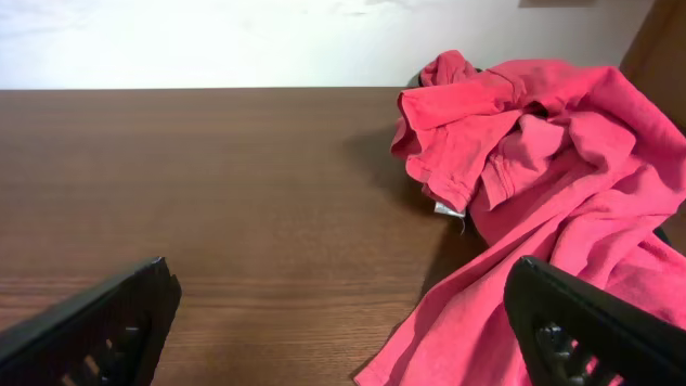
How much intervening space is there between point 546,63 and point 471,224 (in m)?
0.171

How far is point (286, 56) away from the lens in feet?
1.811

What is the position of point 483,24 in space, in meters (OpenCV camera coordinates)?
(0.220, -0.263, 0.547)

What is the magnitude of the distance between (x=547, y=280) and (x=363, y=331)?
0.201 meters

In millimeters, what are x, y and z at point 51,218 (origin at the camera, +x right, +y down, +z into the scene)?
(-285, 25, 338)

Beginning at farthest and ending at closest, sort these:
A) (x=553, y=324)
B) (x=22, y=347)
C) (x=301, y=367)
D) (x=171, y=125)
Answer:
(x=171, y=125) > (x=301, y=367) > (x=553, y=324) > (x=22, y=347)

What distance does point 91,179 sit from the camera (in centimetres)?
38.9

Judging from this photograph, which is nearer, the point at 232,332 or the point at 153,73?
the point at 232,332

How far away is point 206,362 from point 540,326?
224 mm

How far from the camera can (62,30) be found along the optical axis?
501mm

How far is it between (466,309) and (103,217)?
13.40 inches

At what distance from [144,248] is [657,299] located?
39.5 cm

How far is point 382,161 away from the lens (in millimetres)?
437

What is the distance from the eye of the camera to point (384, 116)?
530mm

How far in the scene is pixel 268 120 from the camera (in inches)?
20.00

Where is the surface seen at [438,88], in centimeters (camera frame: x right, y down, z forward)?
(9.4, -10.4, 34.9)

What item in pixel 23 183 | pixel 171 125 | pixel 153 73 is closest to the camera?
pixel 23 183

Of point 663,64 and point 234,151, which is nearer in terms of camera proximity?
point 234,151

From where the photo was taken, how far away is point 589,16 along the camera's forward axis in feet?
1.824

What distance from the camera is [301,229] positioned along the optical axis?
340 mm

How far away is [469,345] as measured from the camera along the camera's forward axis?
23.2 centimetres

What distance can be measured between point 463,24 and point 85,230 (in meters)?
0.568

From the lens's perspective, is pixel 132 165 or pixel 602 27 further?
pixel 602 27
